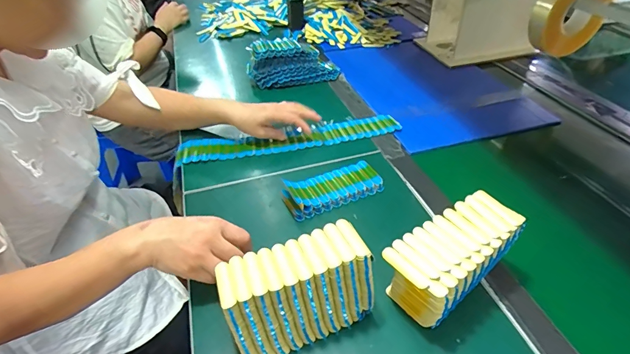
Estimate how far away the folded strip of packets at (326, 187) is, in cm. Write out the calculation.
Edge pixels: (283, 202), (381, 178)
Real span ≈ 15.8 cm
Span in the image = √((381 - 283)² + (202 - 178)²) = 101 px
Focal length ≈ 380 px
Distance = focal length · real span / span in the image = 380 · 15.8 / 101 = 59.4 cm
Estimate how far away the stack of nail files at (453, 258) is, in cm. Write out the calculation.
Edge pixels: (496, 199), (395, 303)
Real span ≈ 16.8 cm
Span in the image = √((496 - 395)² + (303 - 199)²) = 145 px
Distance = focal length · real span / span in the image = 380 · 16.8 / 145 = 44.0 cm
